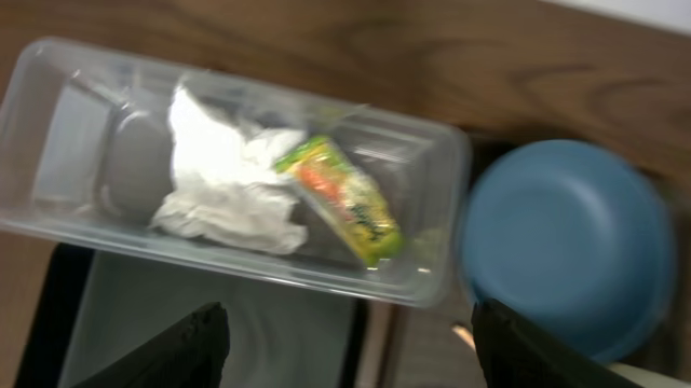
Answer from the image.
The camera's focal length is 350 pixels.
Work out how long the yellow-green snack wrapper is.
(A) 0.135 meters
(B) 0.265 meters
A
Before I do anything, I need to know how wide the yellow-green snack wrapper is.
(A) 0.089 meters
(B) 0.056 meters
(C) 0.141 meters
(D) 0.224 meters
B
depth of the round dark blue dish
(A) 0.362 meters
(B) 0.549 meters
A
